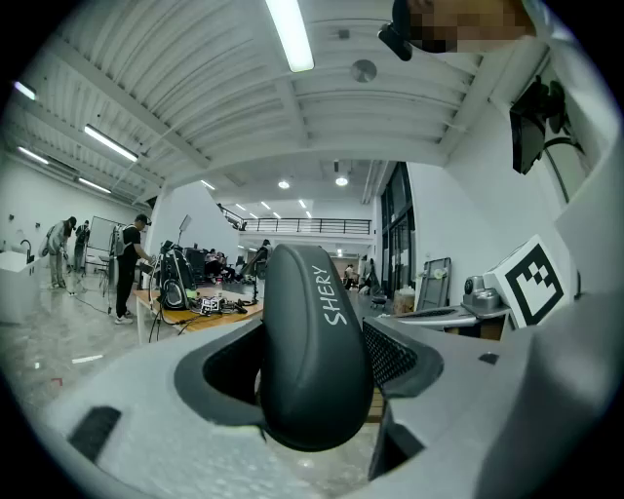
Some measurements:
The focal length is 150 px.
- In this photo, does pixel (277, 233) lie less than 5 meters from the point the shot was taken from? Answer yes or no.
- no
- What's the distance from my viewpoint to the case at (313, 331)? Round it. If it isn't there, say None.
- about 0.1 meters
